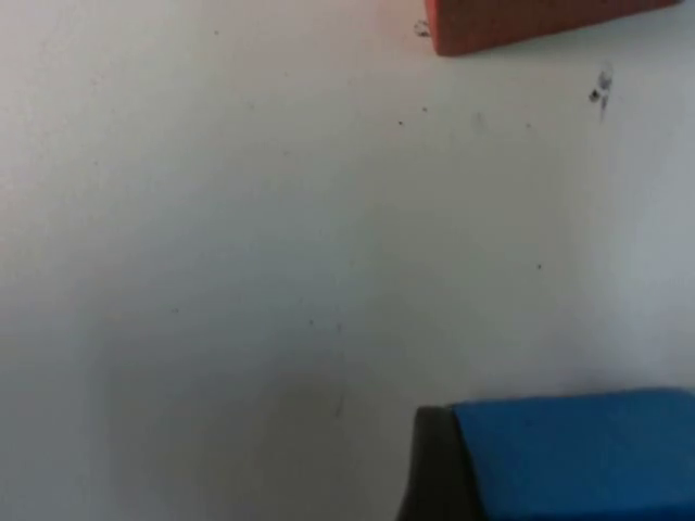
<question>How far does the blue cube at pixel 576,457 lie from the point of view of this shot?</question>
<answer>Around 11.2 centimetres.</answer>
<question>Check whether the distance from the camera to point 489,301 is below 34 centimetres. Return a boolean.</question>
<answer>true</answer>
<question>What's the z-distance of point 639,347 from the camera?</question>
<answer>I'd say 14.2 centimetres.</answer>
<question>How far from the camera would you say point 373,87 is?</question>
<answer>Roughly 14.6 centimetres from the viewpoint.</answer>
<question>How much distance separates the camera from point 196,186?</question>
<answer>Its depth is about 15.3 centimetres.</answer>
